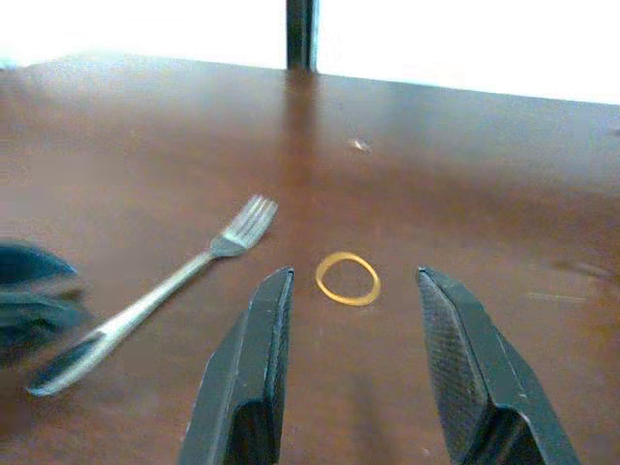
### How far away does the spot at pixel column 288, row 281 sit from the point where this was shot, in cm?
Estimated at 9.9 centimetres.

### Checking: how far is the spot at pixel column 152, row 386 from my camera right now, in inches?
I'd say 7.4 inches.

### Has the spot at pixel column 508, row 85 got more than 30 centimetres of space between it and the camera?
yes

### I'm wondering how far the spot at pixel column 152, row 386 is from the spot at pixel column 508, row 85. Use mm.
My estimate is 670 millimetres.

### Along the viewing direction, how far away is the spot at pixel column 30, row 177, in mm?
333 millimetres, roughly.

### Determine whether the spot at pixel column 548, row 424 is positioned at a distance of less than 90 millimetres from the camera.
yes

